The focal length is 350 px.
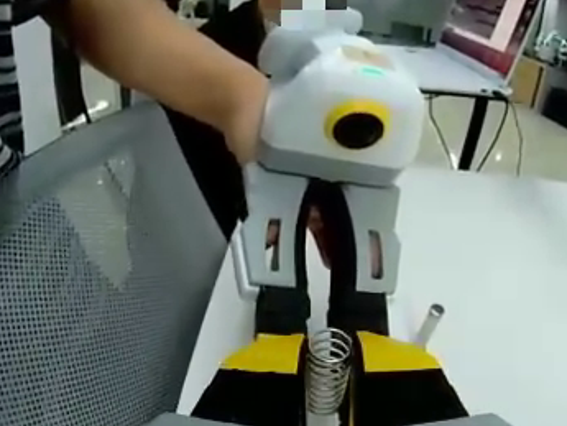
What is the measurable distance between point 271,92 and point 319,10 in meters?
0.046

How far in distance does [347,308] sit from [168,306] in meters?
0.185

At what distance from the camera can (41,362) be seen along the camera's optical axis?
6.49 inches

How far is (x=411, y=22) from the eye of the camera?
4.368m

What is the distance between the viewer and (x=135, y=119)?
28.0 centimetres

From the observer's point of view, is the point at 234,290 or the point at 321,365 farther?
the point at 234,290

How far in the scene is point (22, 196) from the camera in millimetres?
184

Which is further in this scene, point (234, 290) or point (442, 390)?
point (234, 290)

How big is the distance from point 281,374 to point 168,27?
243 mm

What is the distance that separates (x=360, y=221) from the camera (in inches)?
6.90

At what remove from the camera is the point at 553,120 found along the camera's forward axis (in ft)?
11.650

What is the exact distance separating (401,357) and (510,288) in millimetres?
321

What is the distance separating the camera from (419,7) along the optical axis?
166.54 inches

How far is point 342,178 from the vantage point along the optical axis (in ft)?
0.577

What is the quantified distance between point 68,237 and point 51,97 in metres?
2.154

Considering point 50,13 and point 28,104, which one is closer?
point 50,13

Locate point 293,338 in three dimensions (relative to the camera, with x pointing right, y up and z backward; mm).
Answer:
(3, -41, -109)

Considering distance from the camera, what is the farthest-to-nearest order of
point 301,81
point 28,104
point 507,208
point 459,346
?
point 28,104
point 507,208
point 459,346
point 301,81

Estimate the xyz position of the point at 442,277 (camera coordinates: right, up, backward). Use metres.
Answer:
(0.170, -0.072, -0.343)

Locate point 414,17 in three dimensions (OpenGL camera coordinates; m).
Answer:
(1.915, 2.904, -4.323)

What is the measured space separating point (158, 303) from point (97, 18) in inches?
9.30

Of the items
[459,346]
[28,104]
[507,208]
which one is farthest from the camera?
[28,104]

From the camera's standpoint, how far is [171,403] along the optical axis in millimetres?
249
